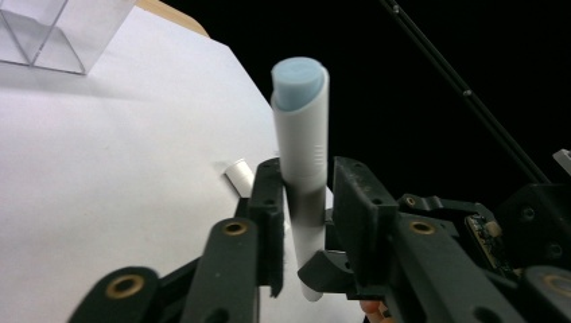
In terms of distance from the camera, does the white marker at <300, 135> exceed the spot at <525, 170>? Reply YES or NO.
NO

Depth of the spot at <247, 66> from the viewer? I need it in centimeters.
120.5

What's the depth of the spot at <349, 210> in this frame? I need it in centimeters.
8.5

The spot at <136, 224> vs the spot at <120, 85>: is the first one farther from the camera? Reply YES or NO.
NO

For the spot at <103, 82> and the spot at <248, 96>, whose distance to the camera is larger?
spot at <248, 96>

